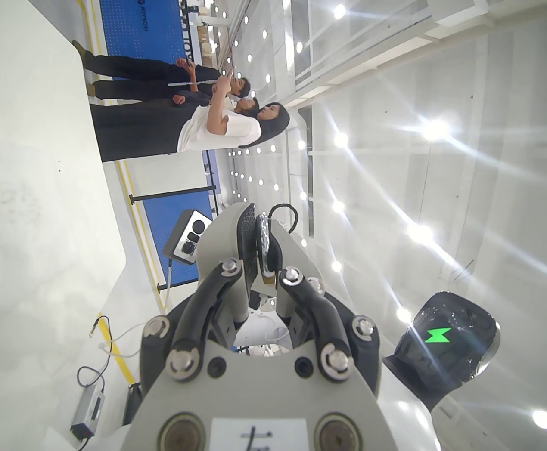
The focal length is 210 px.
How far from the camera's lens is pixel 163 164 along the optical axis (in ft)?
8.967

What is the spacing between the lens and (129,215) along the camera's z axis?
2697 millimetres

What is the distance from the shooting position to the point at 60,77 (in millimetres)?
354

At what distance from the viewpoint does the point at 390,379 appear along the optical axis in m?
0.379

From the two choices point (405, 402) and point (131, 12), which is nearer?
point (405, 402)

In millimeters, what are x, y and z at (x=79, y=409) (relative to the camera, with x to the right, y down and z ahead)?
(-1115, 1065, 1007)

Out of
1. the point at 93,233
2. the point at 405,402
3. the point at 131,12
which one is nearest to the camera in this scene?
the point at 405,402

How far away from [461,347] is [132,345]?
2.663m

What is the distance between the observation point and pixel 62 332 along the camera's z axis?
0.288 m

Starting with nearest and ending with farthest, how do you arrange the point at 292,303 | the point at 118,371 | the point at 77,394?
1. the point at 292,303
2. the point at 77,394
3. the point at 118,371

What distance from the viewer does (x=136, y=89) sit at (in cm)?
171.5

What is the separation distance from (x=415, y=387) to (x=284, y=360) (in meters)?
0.588

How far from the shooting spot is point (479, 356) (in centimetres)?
40.0

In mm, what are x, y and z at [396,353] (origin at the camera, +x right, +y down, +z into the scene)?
(305, 319, 503)

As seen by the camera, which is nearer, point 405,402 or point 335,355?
point 335,355

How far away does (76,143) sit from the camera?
411 mm

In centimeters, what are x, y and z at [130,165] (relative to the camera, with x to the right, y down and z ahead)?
(-189.1, -79.6, 259.6)

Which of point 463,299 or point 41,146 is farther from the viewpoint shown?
point 463,299

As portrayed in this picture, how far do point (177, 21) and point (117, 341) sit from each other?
138.86 inches

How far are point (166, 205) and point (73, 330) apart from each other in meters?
2.938

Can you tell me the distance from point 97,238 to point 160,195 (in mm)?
2727

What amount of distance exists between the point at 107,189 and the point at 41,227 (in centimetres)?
30.4

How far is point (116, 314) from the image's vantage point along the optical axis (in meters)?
1.849
